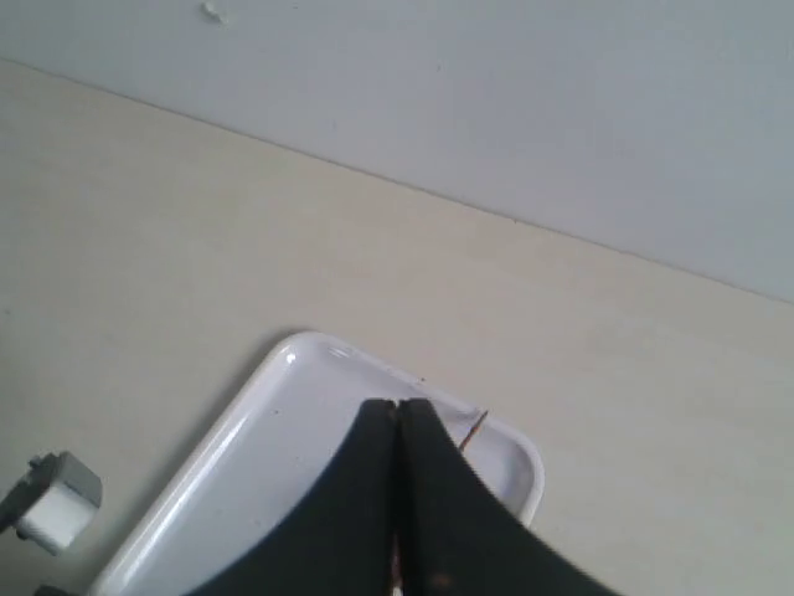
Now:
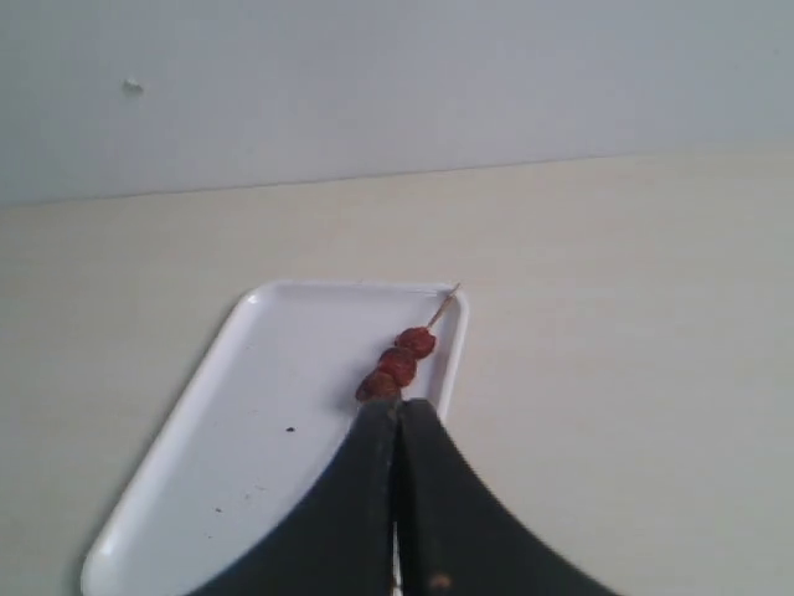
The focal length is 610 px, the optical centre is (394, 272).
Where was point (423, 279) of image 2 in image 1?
[491, 402]
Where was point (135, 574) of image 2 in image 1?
out of view
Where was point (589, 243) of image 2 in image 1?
[712, 435]
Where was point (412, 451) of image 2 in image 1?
on the gripper
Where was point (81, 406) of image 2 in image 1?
[65, 424]
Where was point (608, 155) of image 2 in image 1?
[776, 294]
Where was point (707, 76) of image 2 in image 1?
out of view
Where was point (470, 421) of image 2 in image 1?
out of view
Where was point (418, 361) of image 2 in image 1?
hidden
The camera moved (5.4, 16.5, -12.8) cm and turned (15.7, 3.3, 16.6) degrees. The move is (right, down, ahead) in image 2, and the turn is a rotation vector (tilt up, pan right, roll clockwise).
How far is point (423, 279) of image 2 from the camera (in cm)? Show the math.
Match in image 1: (491, 402)
Lens distortion: small
Without the rotation = (491, 402) rotated by (-15.7, -3.3, -16.6) degrees = (524, 555)
Disparity in y = 555 - 279 = 276 px
Pixels from centre = 555 - 272 = 283 px
Depth = (focal length * move down - pixels from centre * move ahead) / disparity = (610 * 16.5 - 283 * (-12.8)) / 276 = (10065 - (-3622.4)) / 276 = 13687.4 / 276 = 49.6 cm
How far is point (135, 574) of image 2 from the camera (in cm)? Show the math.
Match in image 1: out of view, so can't triangulate
Depth ~ 36.5 cm
